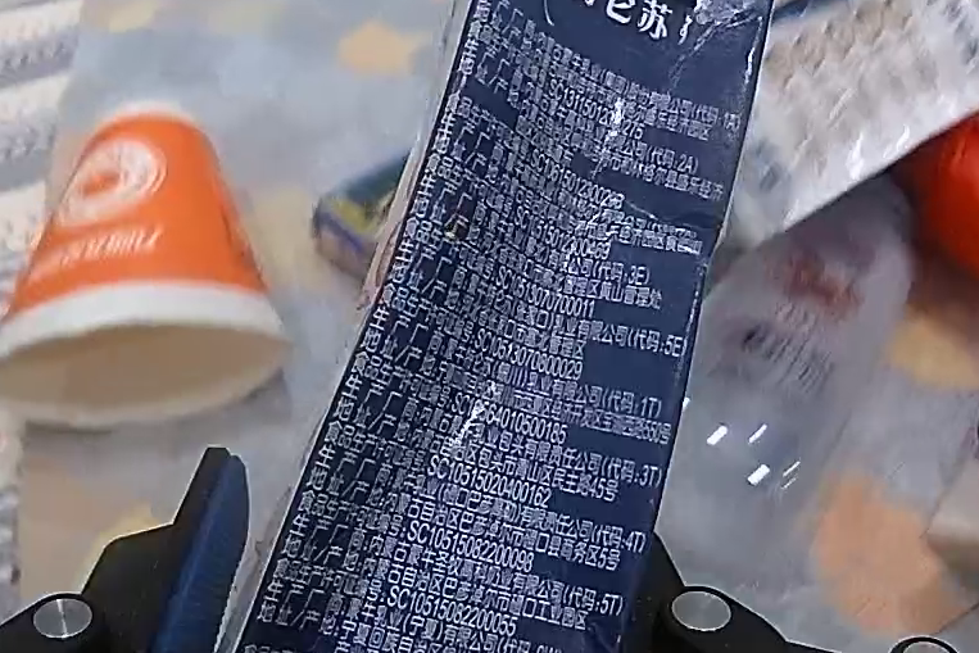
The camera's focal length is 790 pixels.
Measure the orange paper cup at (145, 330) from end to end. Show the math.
Actual span ≈ 9.8 cm
Edge pixels: (100, 426), (222, 170)
Span in pixels = sqrt((222 - 100)^2 + (426 - 170)^2) = 284 px
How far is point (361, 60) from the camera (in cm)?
40.1
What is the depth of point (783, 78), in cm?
20.7
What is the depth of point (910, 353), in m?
0.229
